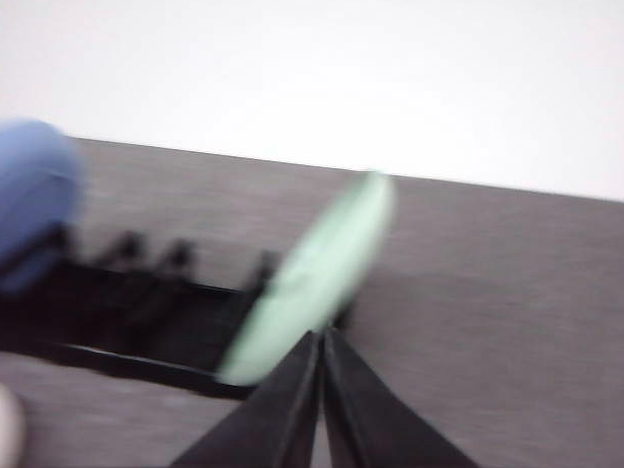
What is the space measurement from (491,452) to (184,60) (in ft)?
2.339

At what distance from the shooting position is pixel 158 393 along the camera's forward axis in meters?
0.384

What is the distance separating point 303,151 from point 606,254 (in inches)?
18.44

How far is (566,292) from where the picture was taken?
48.7cm

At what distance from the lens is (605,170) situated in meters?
0.649

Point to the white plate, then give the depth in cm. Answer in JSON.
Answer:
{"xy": [2, 429], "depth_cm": 35.4}

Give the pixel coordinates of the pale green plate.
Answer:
(305, 284)

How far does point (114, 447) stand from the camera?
1.123 ft

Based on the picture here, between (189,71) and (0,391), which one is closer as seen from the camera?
(0,391)

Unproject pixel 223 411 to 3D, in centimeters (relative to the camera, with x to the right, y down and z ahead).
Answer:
(-7.1, 14.2, 36.8)

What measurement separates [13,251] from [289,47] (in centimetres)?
48.3

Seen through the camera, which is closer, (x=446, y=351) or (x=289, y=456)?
(x=289, y=456)

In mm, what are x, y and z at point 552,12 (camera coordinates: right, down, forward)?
(307, -282, 582)

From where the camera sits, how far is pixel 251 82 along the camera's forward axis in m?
0.752

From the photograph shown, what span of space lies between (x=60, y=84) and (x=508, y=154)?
807 mm

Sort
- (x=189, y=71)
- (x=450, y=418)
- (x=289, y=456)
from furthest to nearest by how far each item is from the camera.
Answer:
(x=189, y=71) → (x=450, y=418) → (x=289, y=456)

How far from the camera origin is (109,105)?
864 mm

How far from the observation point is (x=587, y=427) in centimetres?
35.0

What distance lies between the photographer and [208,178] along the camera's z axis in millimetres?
746
